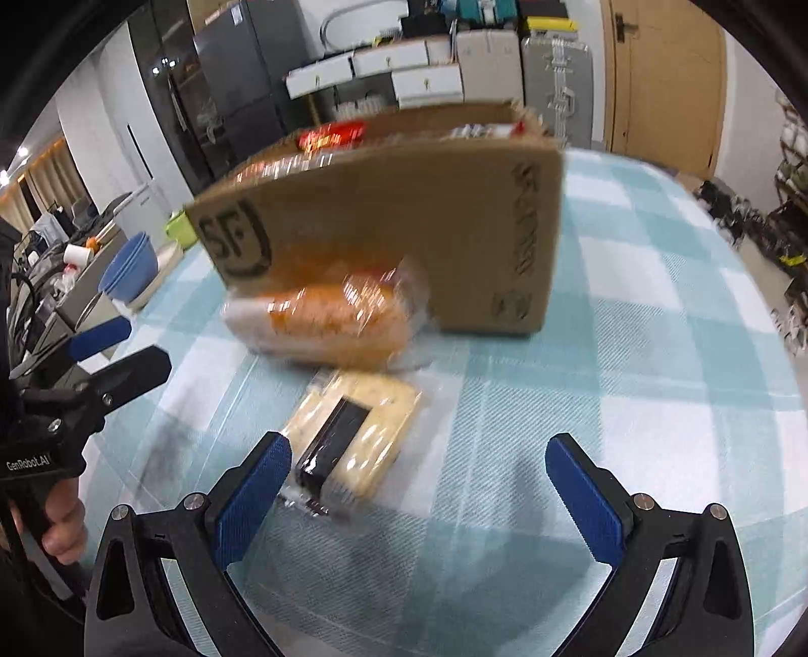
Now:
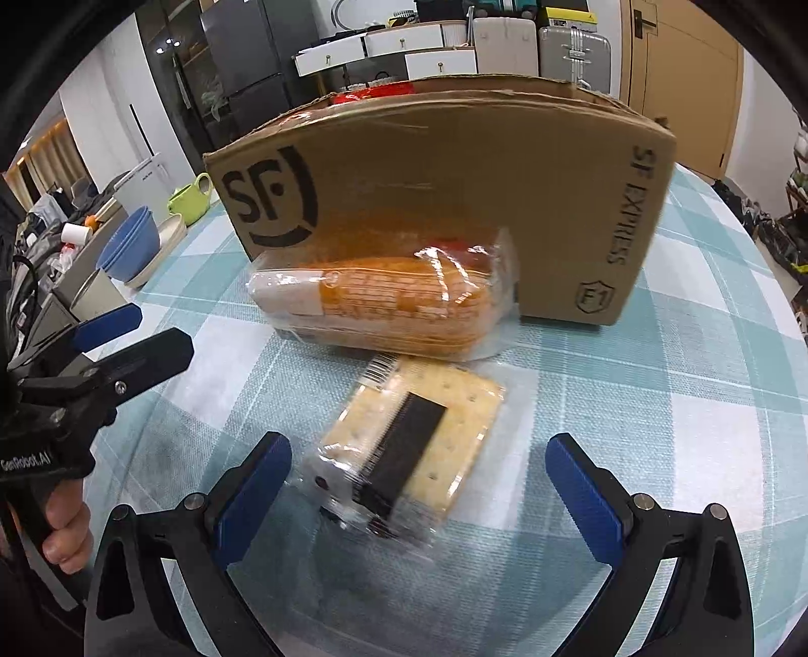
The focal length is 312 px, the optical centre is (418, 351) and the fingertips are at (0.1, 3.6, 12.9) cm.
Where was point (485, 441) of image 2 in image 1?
[401, 438]
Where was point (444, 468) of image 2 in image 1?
[363, 460]
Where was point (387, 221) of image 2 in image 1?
[324, 255]
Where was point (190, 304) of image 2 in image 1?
[183, 326]
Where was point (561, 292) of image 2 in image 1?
[478, 303]
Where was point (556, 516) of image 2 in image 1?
[470, 507]
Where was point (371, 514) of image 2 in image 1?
[311, 496]
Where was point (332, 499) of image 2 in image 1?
[285, 484]
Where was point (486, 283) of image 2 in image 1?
[392, 304]
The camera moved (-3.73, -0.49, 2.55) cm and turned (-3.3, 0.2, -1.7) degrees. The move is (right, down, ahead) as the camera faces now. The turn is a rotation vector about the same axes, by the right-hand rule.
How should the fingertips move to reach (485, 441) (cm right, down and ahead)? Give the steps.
Match in image 1: (401, 438)
Lens distortion: small
Corrected for the turn = (401, 438) rotated by (3.3, -0.2, 1.7) degrees = (398, 418)
Parallax in x = 398 − 485 = -87 px
Pixels from centre = 398 − 418 = -20 px
Depth = (focal length × move right − pixels from centre × move ahead) / parallax = (312 × (-3.73) − (-20) × 2.55) / (-87) = (-1163.76 − (-51)) / (-87) = -1112.76 / (-87) = 12.8 cm
Right of the camera ≈ 2.9 cm
Down from the camera ≈ 3.9 cm
From the fingertips = (right, down, depth) − fingertips = (2.9, 3.9, 12.8) − (0.1, 3.6, 12.9) = (2.8, 0.3, -0.1) cm
If I closed now, would that point be between the fingertips? maybe
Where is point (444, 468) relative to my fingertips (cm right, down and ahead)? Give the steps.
Match in image 1: (363, 460)
Lens distortion: small
Corrected for the turn = (363, 460) rotated by (3.3, -0.2, 1.7) degrees = (360, 439)
Parallax in x = 360 − 444 = -84 px
Pixels from centre = 360 − 418 = -58 px
Depth = (focal length × move right − pixels from centre × move ahead) / parallax = (312 × (-3.73) − (-58) × 2.55) / (-84) = (-1163.76 − (-147.9)) / (-84) = -1015.86 / (-84) = 12.1 cm
Right of the camera ≈ 1.1 cm
Down from the camera ≈ 4.8 cm
From the fingertips = (right, down, depth) − fingertips = (1.1, 4.8, 12.1) − (0.1, 3.6, 12.9) = (1.0, 1.2, -0.8) cm
If I closed now, would that point be between the fingertips? yes
